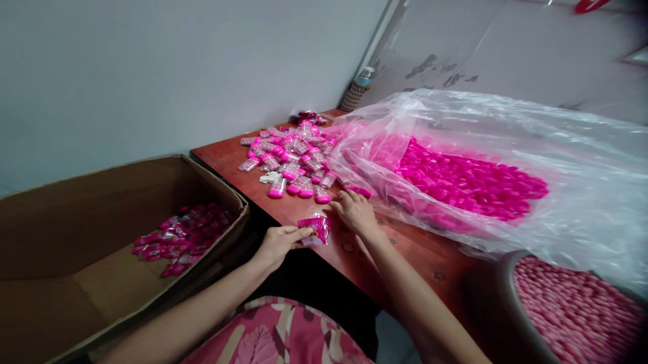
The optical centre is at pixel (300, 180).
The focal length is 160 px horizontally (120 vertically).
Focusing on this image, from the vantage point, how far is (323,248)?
0.345 m

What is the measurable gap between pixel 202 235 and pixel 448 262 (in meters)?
0.827

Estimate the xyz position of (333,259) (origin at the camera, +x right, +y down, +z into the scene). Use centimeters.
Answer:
(6.9, 22.1, 33.3)

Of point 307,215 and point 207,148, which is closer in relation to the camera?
point 307,215

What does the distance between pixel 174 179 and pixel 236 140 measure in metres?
0.269

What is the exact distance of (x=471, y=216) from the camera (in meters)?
0.323

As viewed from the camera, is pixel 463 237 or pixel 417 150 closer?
pixel 463 237

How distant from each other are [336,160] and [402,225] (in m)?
0.291

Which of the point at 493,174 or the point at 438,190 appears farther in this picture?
the point at 493,174

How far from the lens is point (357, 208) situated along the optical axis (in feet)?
1.117

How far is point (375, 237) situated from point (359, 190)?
0.199 metres

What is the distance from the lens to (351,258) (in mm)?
334

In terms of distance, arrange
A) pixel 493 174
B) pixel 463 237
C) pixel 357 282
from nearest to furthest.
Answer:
pixel 357 282, pixel 463 237, pixel 493 174

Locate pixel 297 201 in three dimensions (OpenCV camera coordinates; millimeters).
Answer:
(-11, 74, 420)

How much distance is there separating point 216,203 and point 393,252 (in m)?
0.714

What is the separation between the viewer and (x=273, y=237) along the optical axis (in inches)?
11.08

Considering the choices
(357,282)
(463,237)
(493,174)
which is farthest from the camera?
(493,174)

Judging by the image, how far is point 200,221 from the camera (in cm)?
67.1

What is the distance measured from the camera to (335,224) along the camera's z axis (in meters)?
0.392

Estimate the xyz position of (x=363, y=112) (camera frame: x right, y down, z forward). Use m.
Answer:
(0.175, -0.255, 0.439)

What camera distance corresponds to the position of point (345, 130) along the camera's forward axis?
47.3 centimetres

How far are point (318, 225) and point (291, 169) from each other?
223mm

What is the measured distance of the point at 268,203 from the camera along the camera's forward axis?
1.293 ft
